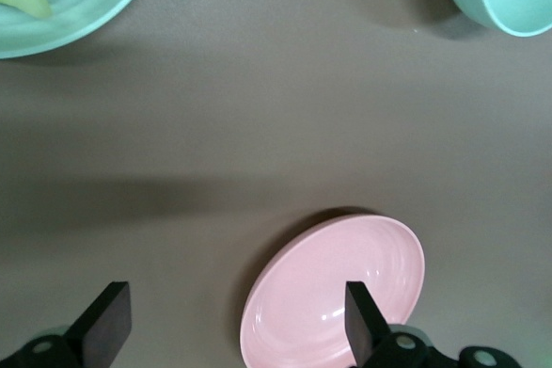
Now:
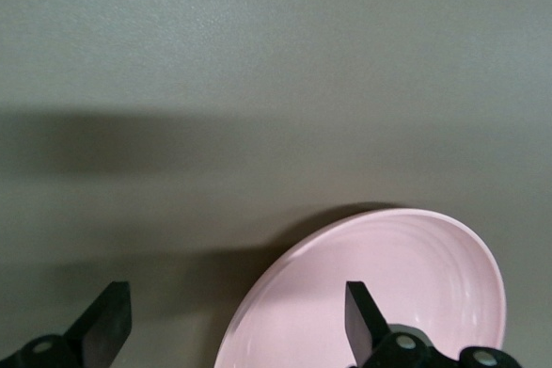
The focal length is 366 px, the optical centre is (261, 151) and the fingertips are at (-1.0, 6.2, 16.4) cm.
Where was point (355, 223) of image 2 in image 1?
[340, 224]
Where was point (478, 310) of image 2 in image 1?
[407, 275]
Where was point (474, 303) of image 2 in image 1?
[405, 271]
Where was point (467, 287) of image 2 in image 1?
[402, 261]
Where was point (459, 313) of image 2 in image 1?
[395, 276]
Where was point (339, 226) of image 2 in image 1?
[329, 227]
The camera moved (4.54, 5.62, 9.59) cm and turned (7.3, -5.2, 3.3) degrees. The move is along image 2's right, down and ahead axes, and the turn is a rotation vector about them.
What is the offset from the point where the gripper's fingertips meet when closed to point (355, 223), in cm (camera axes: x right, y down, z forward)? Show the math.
Match in image 1: (340, 224)
Lens distortion: small
With the camera's turn undone = (340, 224) rotated by (-7.3, 5.2, -3.3) degrees = (385, 271)
Shift in y = 271 - 223 = 48 px
Pixels from centre = 271 - 151 = 120 px
Depth = (focal length * move down - pixels from centre * move ahead) / shift = (366 * 5.62 - 120 * 9.59) / 48 = (2056.92 - 1150.8) / 48 = 906.12 / 48 = 18.9 cm
Right of the camera = (x - centre x) * depth / focal length = (355 - 261) * 18.9 / 366 = 4.9 cm
Down from the camera = (y - centre y) * depth / focal length = (223 - 151) * 18.9 / 366 = 3.7 cm
Offset = (right, down, depth) - fingertips = (4.9, 3.7, 18.9) - (-1.0, 6.2, 16.4) = (5.9, -2.5, 2.5) cm
Is that point where the fingertips would close? no
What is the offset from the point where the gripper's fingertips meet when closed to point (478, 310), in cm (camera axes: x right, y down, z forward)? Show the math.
Match in image 1: (407, 275)
Lens distortion: small
With the camera's turn undone = (407, 275) rotated by (-7.3, 5.2, -3.3) degrees = (465, 326)
Shift in y = 326 - 310 = 16 px
Pixels from centre = 326 - 151 = 175 px
Depth = (focal length * move down - pixels from centre * move ahead) / shift = (366 * 5.62 - 175 * 9.59) / 16 = (2056.92 - 1678.25) / 16 = 378.67 / 16 = 23.7 cm
Right of the camera ≈ 14.2 cm
Down from the camera ≈ 10.4 cm
Offset = (right, down, depth) - fingertips = (14.2, 10.4, 23.7) - (-1.0, 6.2, 16.4) = (15.2, 4.2, 7.3) cm
Is that point where the fingertips would close? no
